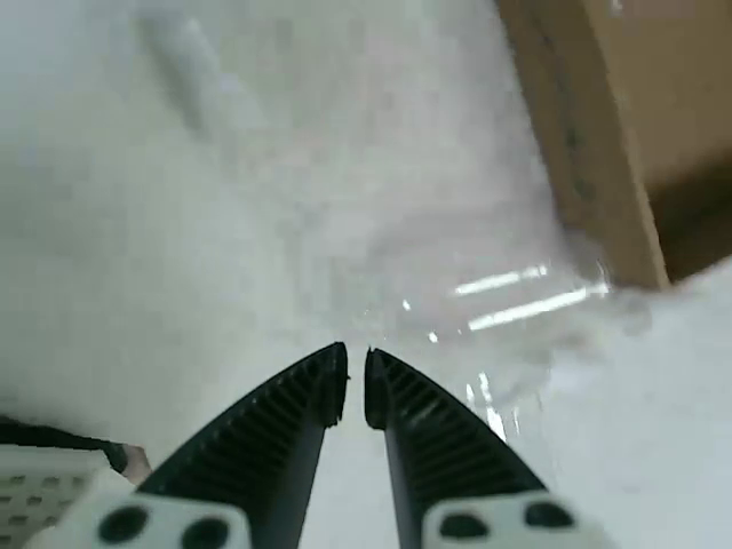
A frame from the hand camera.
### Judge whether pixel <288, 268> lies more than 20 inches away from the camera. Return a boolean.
false

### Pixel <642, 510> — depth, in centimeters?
approximately 30.4 centimeters

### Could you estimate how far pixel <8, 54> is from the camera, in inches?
approximately 7.1 inches

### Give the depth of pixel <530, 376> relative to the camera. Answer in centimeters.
approximately 26.6 centimeters

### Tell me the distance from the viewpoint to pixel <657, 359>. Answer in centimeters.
approximately 29.0 centimeters

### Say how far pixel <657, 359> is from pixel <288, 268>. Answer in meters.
approximately 0.213 meters

